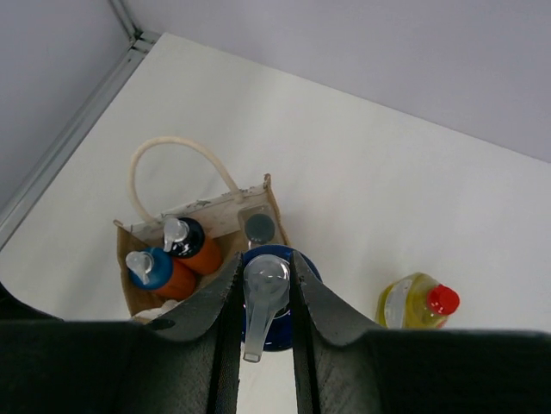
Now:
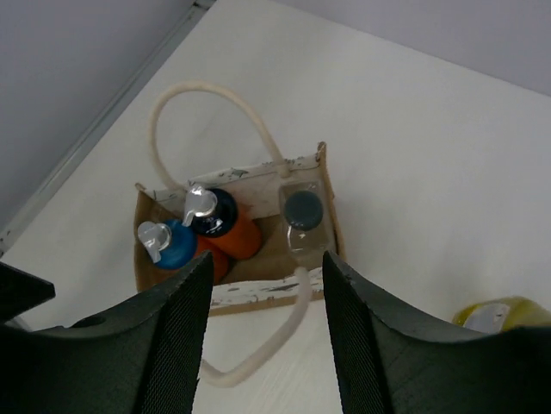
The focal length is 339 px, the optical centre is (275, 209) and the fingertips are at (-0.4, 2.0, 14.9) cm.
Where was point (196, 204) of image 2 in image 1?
[173, 233]
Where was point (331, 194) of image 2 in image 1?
[279, 213]
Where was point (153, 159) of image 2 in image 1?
[133, 199]
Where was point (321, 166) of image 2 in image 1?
[268, 192]
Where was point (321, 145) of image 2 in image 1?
[267, 176]
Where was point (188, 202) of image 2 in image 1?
[166, 232]
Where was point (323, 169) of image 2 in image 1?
[270, 194]
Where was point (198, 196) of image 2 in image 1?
[175, 226]
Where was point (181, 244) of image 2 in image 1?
[160, 267]
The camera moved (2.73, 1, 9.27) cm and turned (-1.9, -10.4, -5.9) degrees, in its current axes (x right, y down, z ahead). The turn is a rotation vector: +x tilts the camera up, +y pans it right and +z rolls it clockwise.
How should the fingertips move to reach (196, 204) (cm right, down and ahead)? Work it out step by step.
In image 1: (173, 233)
Lens distortion: small
Corrected for the turn = (173, 233) rotated by (1.9, 10.4, 5.9) degrees = (236, 214)
Parallax in x = 236 − 196 = 40 px
Pixels from centre = 236 − 275 = -39 px
Depth = (focal length × move right − pixels from centre × move ahead) / parallax = (339 × 2.73 − (-39) × 9.27) / 40 = (925.47 − (-361.53)) / 40 = 1287 / 40 = 32.2 cm
Right of the camera = (x − centre x) × depth / focal length = (196 − 275) × 32.2 / 339 = -7.5 cm
Down from the camera = (y − centre y) × depth / focal length = (204 − 209) × 32.2 / 339 = -0.5 cm
From the fingertips = (right, down, depth) − fingertips = (-7.5, -0.5, 32.2) − (-0.4, 2.0, 14.9) = (-7.1, -2.5, 17.3) cm
If I closed now, would that point be between the fingertips? no
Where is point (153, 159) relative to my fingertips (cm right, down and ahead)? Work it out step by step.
In image 1: (133, 199)
Lens distortion: small
Corrected for the turn = (133, 199) rotated by (1.9, 10.4, 5.9) degrees = (203, 178)
Parallax in x = 203 − 153 = 50 px
Pixels from centre = 203 − 275 = -72 px
Depth = (focal length × move right − pixels from centre × move ahead) / parallax = (339 × 2.73 − (-72) × 9.27) / 50 = (925.47 − (-667.44)) / 50 = 1592.91 / 50 = 31.9 cm
Right of the camera = (x − centre x) × depth / focal length = (153 − 275) × 31.9 / 339 = -11.5 cm
Down from the camera = (y − centre y) × depth / focal length = (159 − 209) × 31.9 / 339 = -4.7 cm
From the fingertips = (right, down, depth) − fingertips = (-11.5, -4.7, 31.9) − (-0.4, 2.0, 14.9) = (-11.1, -6.7, 17.0) cm
If I closed now, would that point be between the fingertips? no
